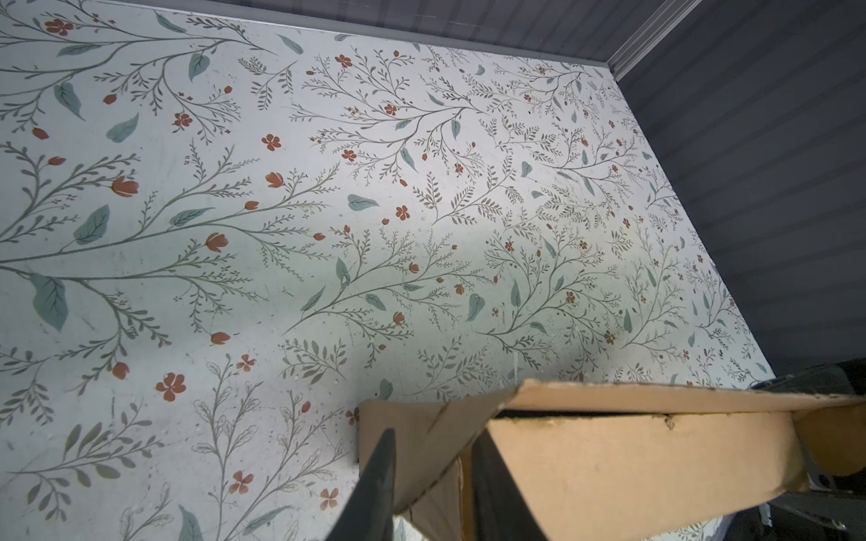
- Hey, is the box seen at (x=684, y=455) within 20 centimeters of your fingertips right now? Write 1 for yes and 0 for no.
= 1
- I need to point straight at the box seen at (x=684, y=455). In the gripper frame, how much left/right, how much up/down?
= 12.9 centimeters right, 6.0 centimeters down
